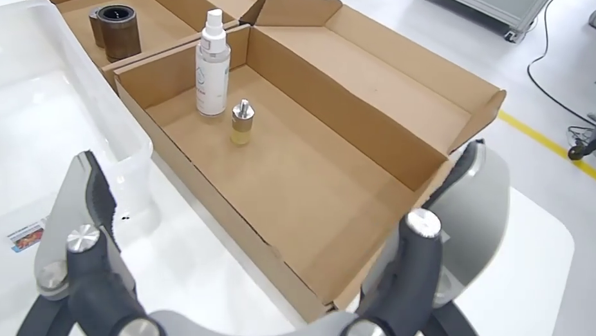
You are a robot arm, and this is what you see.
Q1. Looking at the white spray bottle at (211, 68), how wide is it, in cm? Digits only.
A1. 3.8

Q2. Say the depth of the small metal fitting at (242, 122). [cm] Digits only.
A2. 35.9

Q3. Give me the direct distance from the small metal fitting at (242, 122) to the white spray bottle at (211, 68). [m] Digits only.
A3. 0.071

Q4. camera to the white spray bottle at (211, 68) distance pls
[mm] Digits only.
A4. 353

